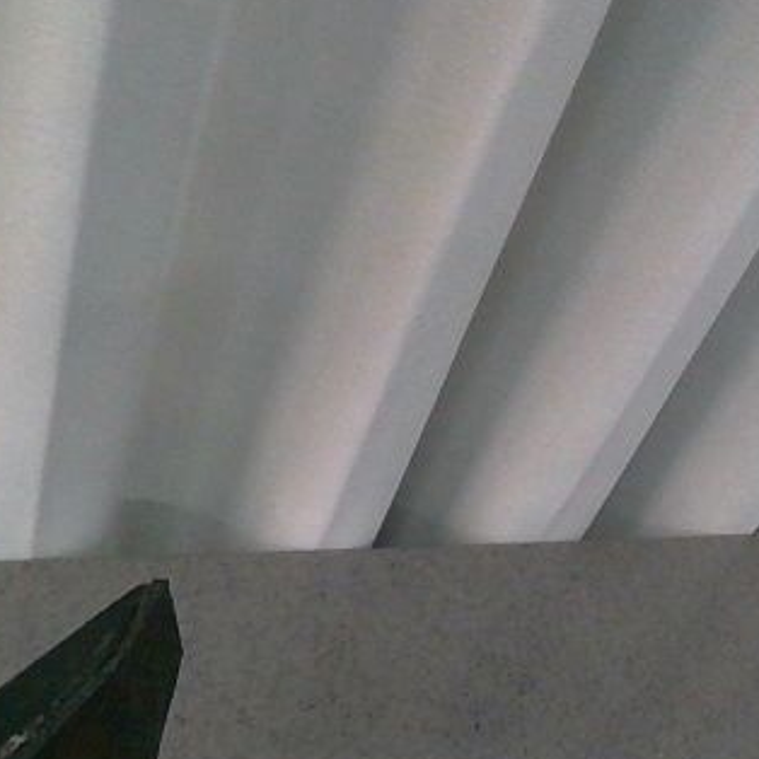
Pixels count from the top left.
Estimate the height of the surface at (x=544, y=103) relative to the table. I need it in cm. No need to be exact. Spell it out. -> Twenty-nine centimetres.
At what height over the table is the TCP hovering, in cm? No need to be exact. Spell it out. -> Thirty-three centimetres.
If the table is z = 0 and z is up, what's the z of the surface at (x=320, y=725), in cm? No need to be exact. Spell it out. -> Zero centimetres.
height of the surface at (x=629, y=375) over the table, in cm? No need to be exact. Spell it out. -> Fifteen centimetres.
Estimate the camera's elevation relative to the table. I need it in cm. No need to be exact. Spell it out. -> Thirty-nine centimetres.
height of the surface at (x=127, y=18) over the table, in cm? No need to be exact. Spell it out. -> Twenty-nine centimetres.
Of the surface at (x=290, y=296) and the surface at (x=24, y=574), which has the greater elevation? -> The surface at (x=290, y=296).
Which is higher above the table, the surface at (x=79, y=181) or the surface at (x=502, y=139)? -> The surface at (x=502, y=139).
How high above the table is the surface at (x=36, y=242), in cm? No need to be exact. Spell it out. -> Nineteen centimetres.
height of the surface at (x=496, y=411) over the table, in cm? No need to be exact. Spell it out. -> Nine centimetres.
